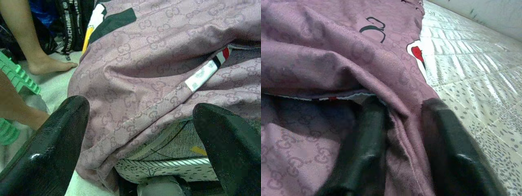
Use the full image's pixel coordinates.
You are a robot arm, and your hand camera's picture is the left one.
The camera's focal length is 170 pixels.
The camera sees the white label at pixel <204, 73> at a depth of 16.1 cm.
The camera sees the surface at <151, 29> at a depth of 19.7 cm.
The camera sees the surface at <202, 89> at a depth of 16.7 cm.
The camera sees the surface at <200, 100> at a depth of 15.4 cm.
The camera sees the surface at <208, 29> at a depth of 15.4 cm.
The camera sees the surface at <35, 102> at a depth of 84.7 cm.
